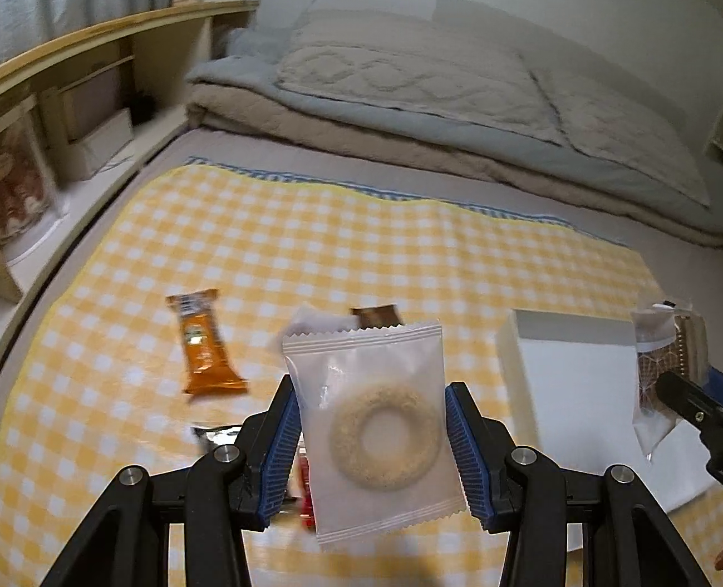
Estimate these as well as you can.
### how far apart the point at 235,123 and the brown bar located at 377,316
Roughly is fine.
22 inches

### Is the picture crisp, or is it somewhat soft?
Somewhat soft and blurry

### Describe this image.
A black gripper with blue pads holds a clear packet with a ring-shaped item inside, above a checked cloth with other wrapped items and a white box, while another gripper holds a packet at the right.

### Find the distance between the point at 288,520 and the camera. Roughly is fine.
9 inches

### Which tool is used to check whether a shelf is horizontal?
A spirit level

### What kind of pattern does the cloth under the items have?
Yellow and white checks

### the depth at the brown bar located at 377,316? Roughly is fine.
16 inches

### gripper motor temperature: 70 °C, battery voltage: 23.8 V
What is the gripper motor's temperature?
The gripper motor is at 70 °C.

